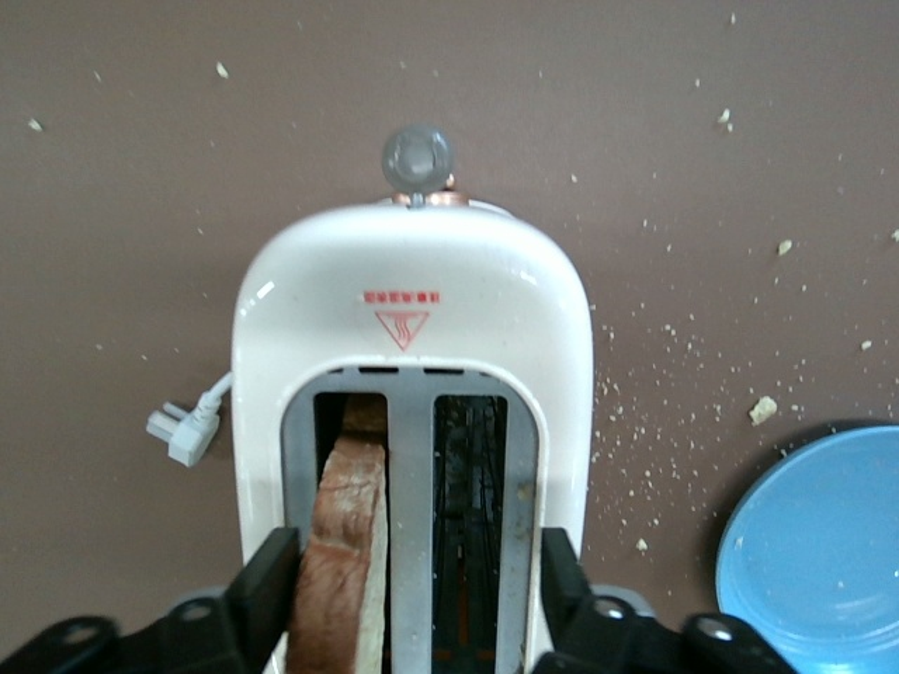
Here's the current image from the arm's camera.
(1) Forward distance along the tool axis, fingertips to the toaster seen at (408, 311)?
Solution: 0.014 m
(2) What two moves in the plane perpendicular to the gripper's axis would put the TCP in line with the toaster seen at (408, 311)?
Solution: 0.004 m to the left and 0.071 m up
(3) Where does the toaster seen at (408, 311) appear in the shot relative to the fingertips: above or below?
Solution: above
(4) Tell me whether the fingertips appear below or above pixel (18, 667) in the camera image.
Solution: above
